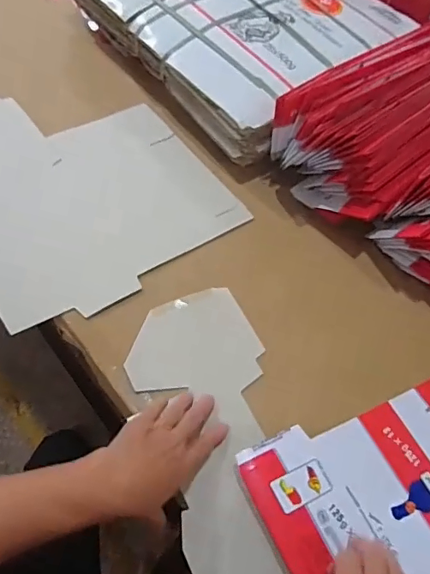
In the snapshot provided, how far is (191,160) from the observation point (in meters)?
0.819

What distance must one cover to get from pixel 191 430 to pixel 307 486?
0.132 meters

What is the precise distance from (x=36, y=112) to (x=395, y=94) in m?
0.827

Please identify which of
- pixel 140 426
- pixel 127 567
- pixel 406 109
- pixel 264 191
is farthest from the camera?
pixel 127 567

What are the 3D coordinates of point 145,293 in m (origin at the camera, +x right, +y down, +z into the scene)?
(-0.091, 0.008, 0.629)

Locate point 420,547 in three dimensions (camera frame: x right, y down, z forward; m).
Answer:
(0.208, 0.265, 0.489)

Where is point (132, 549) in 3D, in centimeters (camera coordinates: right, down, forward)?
(-18.0, 56.9, 102.9)

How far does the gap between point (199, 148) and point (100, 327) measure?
1.203 feet

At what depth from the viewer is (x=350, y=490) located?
1.673 feet

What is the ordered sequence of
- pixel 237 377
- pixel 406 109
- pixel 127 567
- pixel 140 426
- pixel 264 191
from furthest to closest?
pixel 127 567 → pixel 264 191 → pixel 406 109 → pixel 237 377 → pixel 140 426

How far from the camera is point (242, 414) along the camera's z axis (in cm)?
54.7

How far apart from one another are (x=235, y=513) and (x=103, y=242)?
0.499 m

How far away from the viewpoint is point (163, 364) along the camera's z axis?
57.6cm

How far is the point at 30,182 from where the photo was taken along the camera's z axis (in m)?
0.728

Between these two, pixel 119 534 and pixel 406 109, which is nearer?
pixel 406 109

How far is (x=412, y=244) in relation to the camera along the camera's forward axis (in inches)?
25.51

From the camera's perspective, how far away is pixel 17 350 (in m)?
1.285

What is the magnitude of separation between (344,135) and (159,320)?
0.338m

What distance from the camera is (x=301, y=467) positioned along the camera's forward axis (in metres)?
0.507

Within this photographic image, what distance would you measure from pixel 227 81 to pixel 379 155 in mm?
313

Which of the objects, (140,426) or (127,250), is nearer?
(140,426)

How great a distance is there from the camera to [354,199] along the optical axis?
0.701 m

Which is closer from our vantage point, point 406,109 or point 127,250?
point 406,109
